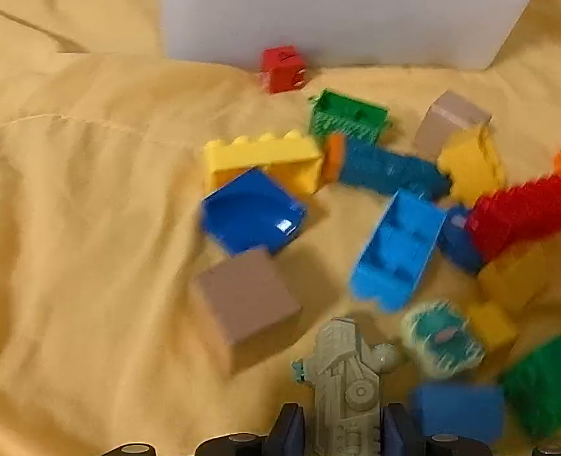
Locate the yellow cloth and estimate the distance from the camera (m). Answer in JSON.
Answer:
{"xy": [15, 246], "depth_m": 0.193}

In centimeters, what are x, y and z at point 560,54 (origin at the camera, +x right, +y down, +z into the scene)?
(24.3, -16.8, 37.1)

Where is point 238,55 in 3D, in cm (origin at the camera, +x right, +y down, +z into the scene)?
(-2.7, -10.5, 28.4)

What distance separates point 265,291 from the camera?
0.163m

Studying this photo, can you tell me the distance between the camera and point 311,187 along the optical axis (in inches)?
8.98

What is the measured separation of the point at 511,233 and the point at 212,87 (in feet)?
0.576

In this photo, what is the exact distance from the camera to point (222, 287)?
162 millimetres

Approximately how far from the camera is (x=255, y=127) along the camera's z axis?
0.254 metres

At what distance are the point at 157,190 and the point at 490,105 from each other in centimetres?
21.8

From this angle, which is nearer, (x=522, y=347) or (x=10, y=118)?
(x=522, y=347)

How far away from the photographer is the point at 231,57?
0.932 feet

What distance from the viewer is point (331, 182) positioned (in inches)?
9.30

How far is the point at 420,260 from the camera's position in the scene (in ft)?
0.627

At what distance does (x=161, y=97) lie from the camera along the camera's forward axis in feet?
0.840

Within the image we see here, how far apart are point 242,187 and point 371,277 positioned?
6.4cm

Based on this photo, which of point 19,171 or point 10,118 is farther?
point 10,118

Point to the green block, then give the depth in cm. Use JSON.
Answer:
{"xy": [552, 386], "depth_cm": 14.5}

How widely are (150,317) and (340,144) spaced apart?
116mm

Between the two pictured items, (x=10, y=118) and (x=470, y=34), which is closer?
(x=10, y=118)
